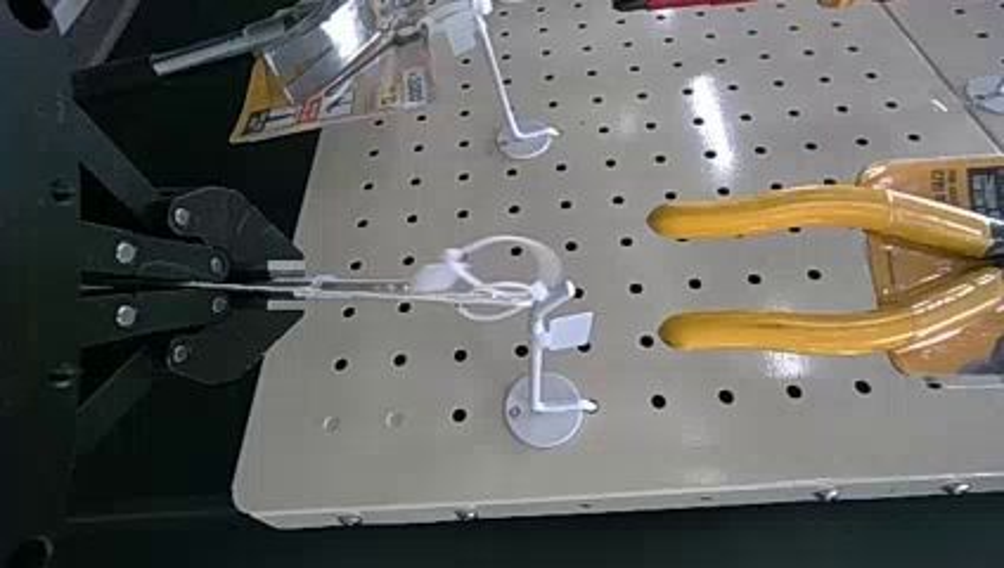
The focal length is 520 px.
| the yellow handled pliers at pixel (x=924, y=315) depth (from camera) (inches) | 6 |
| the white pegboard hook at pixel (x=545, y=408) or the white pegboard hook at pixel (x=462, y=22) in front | white pegboard hook at pixel (x=545, y=408) |
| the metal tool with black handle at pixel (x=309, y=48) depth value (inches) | 9 |
